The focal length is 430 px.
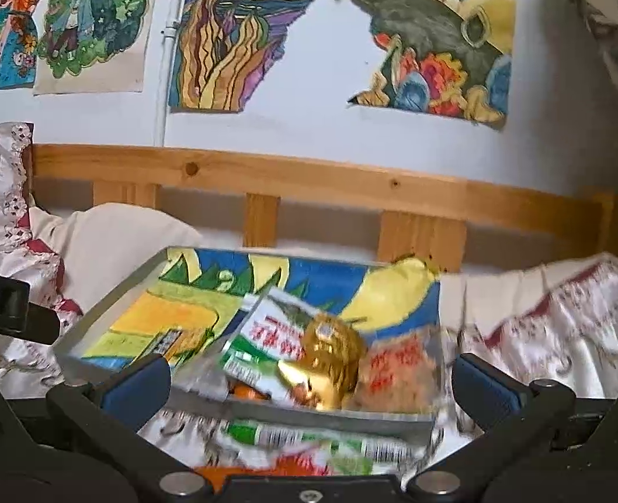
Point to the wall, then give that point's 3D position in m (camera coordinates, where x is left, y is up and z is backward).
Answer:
[316, 63], at (-0.011, 0.281, -0.612)

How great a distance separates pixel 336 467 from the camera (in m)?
0.280

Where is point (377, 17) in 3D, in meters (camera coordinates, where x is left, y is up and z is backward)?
(-0.101, 0.348, -0.581)

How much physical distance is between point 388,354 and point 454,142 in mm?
402

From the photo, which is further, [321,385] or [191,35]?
[191,35]

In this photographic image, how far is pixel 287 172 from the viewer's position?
1.914 feet

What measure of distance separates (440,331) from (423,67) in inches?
16.26

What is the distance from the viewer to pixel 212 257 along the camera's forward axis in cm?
57.0

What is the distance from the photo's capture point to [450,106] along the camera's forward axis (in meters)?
0.597

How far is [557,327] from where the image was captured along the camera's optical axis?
37.0 cm

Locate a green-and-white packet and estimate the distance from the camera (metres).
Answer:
(306,440), 0.304 metres

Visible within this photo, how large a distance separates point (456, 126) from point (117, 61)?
1.862 feet

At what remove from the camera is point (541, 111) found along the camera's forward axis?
1.878 ft

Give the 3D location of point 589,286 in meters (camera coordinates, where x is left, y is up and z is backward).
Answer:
(-0.292, -0.037, -0.387)

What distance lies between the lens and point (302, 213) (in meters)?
0.616

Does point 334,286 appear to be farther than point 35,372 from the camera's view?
Yes

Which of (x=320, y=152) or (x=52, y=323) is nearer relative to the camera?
(x=52, y=323)

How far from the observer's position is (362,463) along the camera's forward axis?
0.281 m

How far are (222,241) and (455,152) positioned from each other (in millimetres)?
369

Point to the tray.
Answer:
(114,317)
